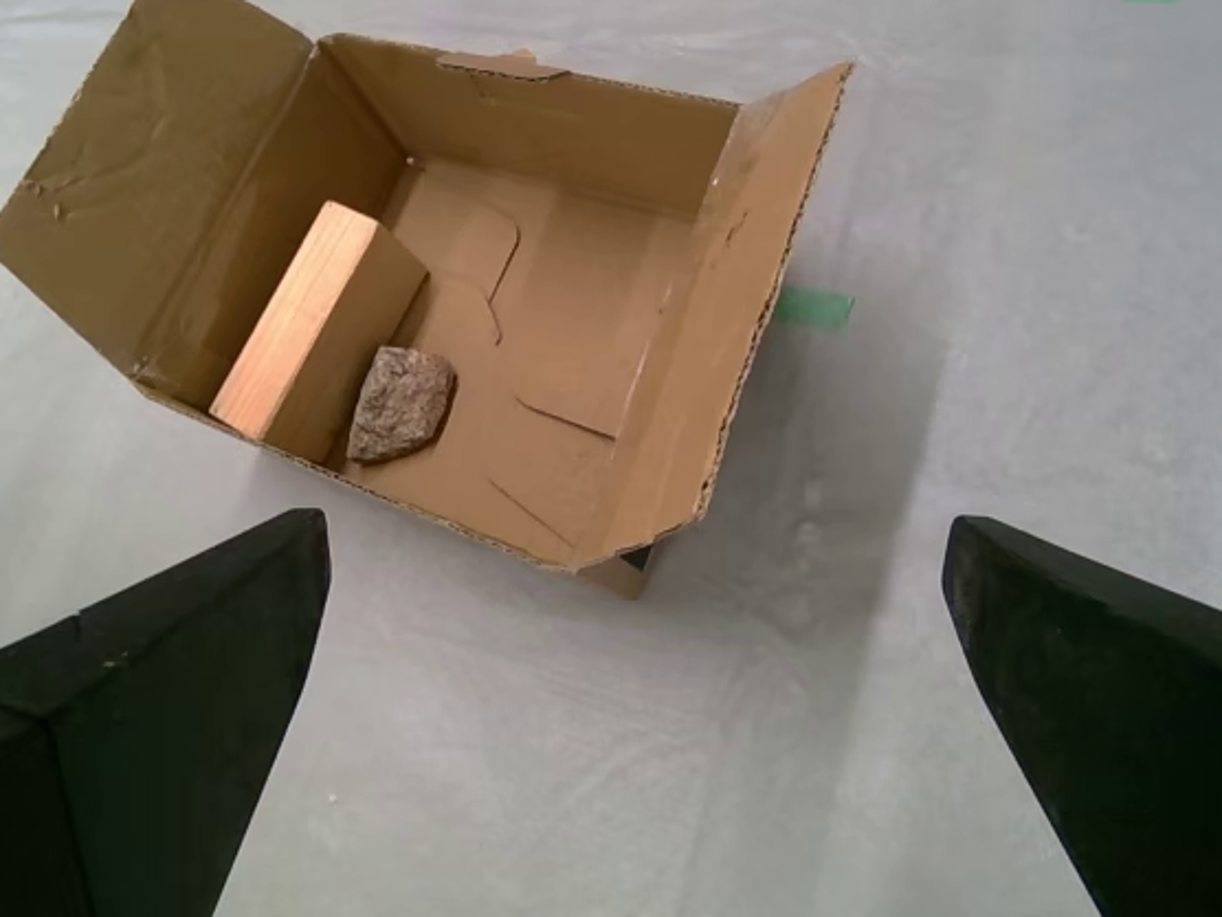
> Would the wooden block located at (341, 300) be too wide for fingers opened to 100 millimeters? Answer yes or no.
No
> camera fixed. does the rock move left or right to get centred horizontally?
Right
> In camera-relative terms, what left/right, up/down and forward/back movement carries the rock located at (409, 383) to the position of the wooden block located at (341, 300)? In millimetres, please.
31 millimeters to the left; 41 millimeters up; 15 millimeters back
